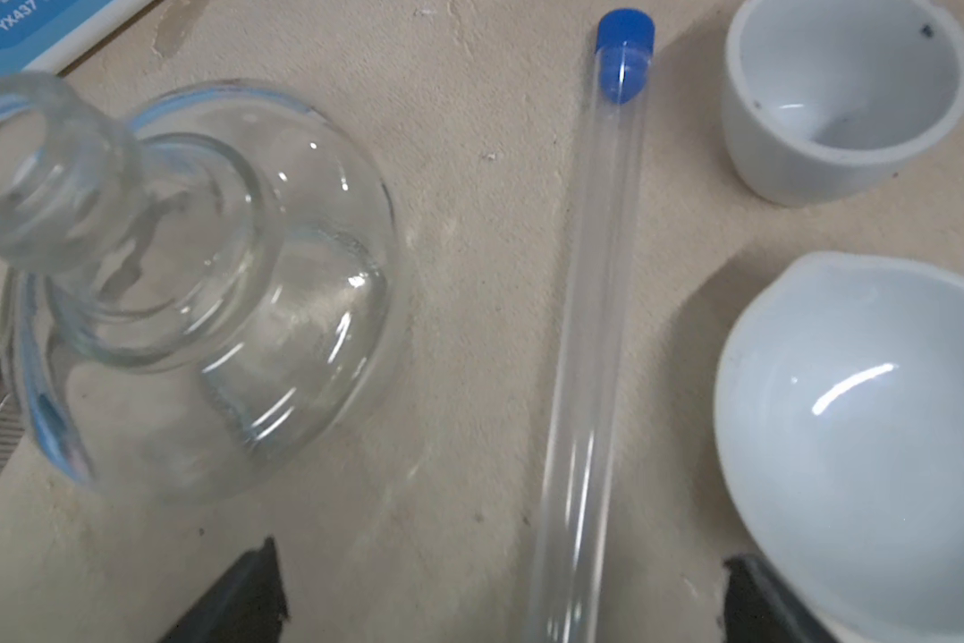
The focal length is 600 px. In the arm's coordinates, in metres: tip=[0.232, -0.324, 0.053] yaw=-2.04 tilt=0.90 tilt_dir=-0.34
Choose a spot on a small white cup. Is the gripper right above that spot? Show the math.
Small white cup: at (846, 54)
Going straight down, the gripper lands at: (522, 578)
Error right in the picture: about 0.079 m
Error up in the picture: about 0.100 m
Picture right, in the arm's axes = (cos(yaw), sin(yaw)) = (cos(-2.04), sin(-2.04)) = (-0.452, -0.892)
Picture up, in the arm's axes = (-sin(yaw), cos(yaw)) = (0.892, -0.452)
Move = error right * picture right + error up * picture up = 0.079 * (-0.452, -0.892) + 0.100 * (0.892, -0.452) = (0.053, -0.116) m
Target = tip + move = (0.232, -0.324) + (0.053, -0.116) = (0.285, -0.440) m
Length of the move = sqrt(0.053^2 + (-0.116)^2) = 0.128 m
Lined up (within 0.02 m)? 0.128 >= 0.02, so no
